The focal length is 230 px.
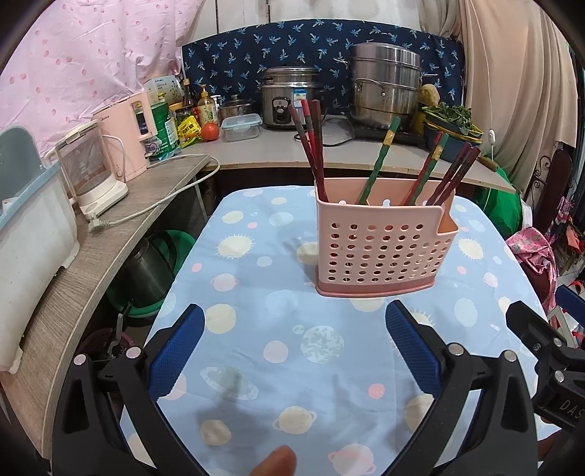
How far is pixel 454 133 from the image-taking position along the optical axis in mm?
521

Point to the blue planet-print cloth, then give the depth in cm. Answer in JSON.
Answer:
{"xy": [274, 348], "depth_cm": 24.7}

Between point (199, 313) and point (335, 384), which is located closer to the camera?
point (199, 313)

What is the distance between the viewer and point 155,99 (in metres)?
0.74

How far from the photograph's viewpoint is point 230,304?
0.979 ft

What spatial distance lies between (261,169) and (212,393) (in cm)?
58.2

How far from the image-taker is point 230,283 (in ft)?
1.07

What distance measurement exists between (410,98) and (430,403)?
82.8 centimetres

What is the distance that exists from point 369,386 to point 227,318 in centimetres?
20.1

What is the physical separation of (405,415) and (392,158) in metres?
0.63

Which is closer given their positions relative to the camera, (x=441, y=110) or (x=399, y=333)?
(x=399, y=333)

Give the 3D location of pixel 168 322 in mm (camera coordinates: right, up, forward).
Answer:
(-180, -122, 272)

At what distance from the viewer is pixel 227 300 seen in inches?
11.94

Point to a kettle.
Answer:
[91,172]

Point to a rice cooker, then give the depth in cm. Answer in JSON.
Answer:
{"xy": [289, 99], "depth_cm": 70.8}

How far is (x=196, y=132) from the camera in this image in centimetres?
78.3

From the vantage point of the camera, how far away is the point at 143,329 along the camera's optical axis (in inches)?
19.68

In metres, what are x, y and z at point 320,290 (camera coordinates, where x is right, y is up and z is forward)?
(0.038, -0.073, 0.305)

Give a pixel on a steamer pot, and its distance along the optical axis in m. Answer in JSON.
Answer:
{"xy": [384, 88], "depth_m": 0.569}

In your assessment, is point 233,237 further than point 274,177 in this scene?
No

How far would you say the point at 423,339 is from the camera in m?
0.07

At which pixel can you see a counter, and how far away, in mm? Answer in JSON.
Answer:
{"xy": [256, 150], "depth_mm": 652}

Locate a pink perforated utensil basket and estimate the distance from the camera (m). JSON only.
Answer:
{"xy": [382, 249], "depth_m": 0.240}
